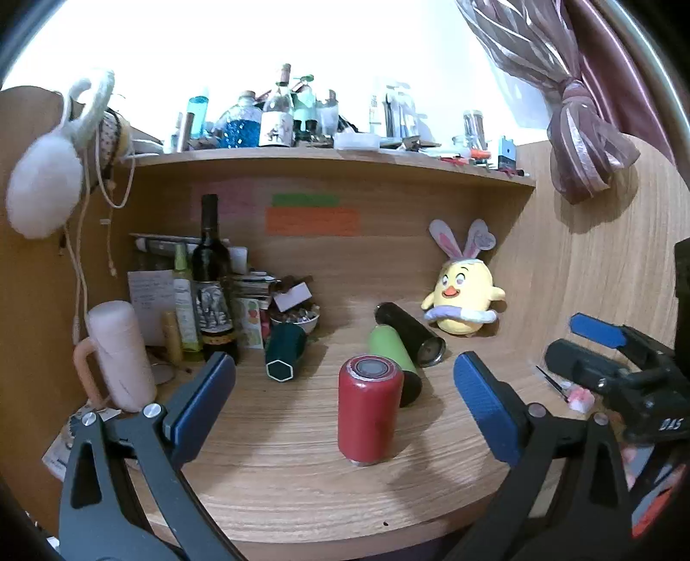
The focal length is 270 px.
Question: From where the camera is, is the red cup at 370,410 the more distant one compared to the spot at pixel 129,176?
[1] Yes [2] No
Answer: 2

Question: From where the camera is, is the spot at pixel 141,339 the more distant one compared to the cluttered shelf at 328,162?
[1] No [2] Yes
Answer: 1

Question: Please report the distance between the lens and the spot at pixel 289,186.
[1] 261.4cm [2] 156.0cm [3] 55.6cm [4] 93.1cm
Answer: 3

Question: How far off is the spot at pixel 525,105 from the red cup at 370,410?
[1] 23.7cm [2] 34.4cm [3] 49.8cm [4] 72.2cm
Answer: 4

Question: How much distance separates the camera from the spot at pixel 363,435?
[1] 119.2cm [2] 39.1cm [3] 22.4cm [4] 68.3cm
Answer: 3

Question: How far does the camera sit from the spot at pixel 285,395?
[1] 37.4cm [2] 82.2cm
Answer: 1

